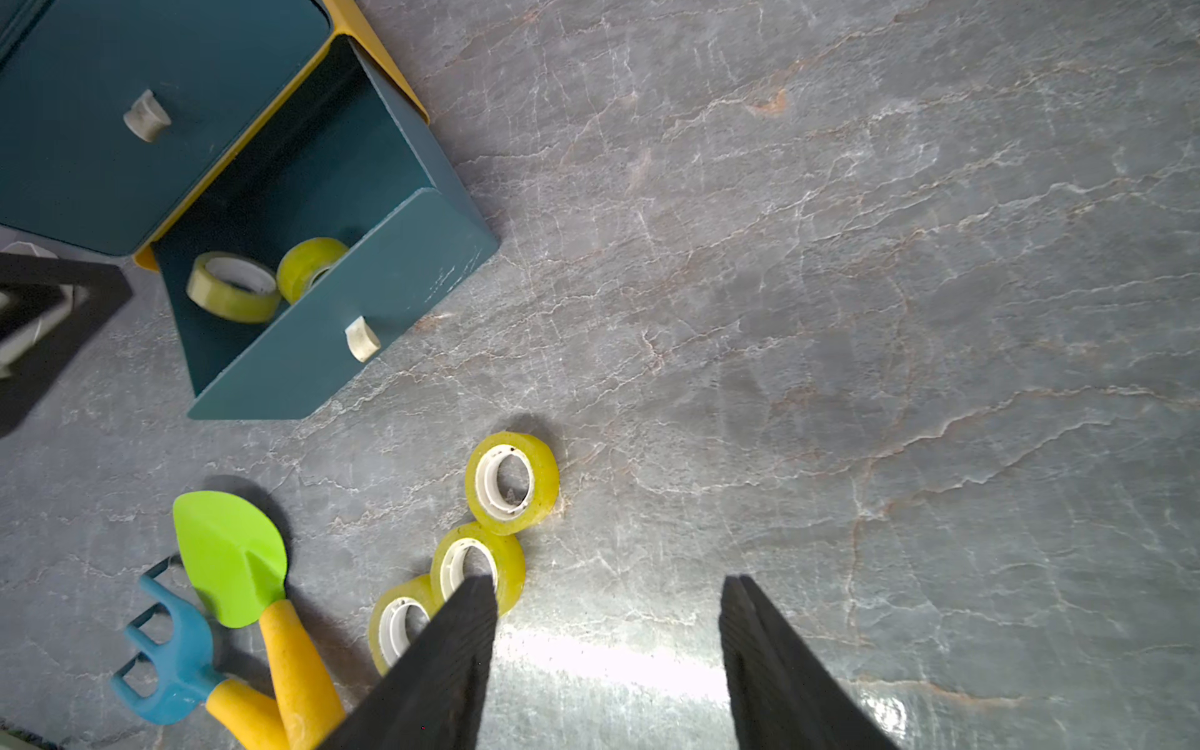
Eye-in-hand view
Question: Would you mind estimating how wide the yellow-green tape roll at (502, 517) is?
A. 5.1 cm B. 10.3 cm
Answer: A. 5.1 cm

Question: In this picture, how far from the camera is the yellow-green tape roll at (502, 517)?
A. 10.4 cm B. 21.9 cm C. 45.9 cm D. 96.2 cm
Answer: B. 21.9 cm

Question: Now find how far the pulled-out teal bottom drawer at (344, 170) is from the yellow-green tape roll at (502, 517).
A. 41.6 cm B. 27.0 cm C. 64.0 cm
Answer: B. 27.0 cm

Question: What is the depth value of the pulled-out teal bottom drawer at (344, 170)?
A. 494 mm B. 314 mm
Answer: B. 314 mm

